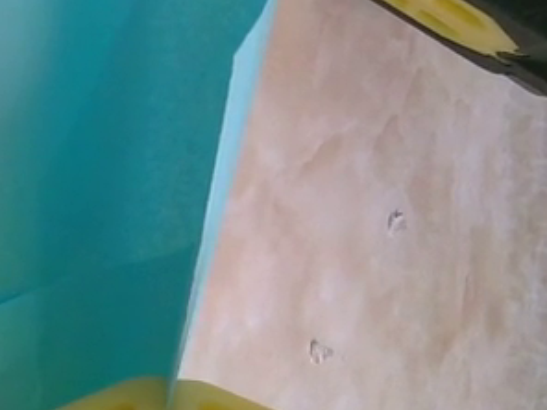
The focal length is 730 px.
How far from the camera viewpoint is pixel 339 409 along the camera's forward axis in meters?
0.191

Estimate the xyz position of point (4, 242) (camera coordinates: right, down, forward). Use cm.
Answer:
(-3.5, 0.5, 9.1)

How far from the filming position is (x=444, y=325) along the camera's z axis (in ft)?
0.851

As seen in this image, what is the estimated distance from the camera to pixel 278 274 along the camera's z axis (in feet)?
0.530

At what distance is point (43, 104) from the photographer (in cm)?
9.3

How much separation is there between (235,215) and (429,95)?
11.5 cm

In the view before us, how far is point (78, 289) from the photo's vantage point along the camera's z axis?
0.317ft

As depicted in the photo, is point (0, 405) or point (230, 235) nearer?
point (0, 405)

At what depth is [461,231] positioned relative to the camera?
0.886 ft

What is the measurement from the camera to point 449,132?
25.6cm

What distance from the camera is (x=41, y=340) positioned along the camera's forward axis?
95 mm

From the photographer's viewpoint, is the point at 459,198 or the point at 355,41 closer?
the point at 355,41

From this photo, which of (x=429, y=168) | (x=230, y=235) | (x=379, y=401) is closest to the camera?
(x=230, y=235)

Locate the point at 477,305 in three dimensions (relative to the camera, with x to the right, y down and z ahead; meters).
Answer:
(0.076, 0.037, 0.291)

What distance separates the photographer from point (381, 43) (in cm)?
20.3

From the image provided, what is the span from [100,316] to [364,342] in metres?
0.118

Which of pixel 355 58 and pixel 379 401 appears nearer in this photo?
pixel 355 58

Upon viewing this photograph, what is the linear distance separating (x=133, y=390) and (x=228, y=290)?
60 millimetres

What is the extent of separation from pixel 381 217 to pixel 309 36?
0.062 meters

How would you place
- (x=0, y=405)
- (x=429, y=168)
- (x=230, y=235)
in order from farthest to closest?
(x=429, y=168)
(x=230, y=235)
(x=0, y=405)

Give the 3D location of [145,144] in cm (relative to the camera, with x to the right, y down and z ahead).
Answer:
(-1.7, -0.8, 9.6)

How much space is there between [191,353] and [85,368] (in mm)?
41
